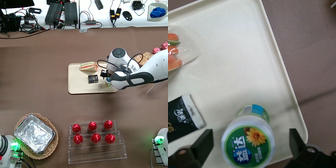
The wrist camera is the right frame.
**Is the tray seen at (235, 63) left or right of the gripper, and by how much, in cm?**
3.0cm left

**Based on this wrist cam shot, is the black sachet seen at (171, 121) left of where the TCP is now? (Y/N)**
Y

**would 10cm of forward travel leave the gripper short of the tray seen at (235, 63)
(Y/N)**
N

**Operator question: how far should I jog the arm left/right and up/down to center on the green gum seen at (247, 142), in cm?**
0.3cm left, 0.3cm down

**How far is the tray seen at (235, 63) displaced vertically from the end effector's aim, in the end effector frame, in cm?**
7.8cm up

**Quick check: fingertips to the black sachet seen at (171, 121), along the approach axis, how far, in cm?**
3.0cm

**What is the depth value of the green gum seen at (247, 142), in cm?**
13.7cm

